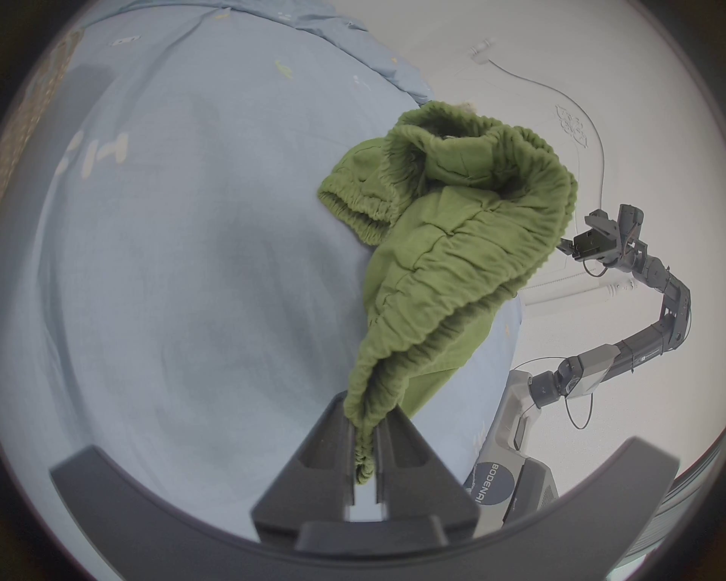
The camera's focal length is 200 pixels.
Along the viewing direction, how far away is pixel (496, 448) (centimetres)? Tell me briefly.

Pixel (496, 448) lies at roughly 23.0 centimetres from the camera.

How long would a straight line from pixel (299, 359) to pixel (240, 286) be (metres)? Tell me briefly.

The segment joining pixel (299, 359) and pixel (240, 286) has a length of 0.048 metres.

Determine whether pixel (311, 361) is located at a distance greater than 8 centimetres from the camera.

yes

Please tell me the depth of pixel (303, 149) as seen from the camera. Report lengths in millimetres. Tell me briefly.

Along the camera's viewing axis, pixel (303, 149) is 132 millimetres out.

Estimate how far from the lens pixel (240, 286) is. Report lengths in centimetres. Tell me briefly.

The distance between the lens and pixel (240, 286) is 8.6 centimetres.

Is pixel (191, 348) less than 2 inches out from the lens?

no

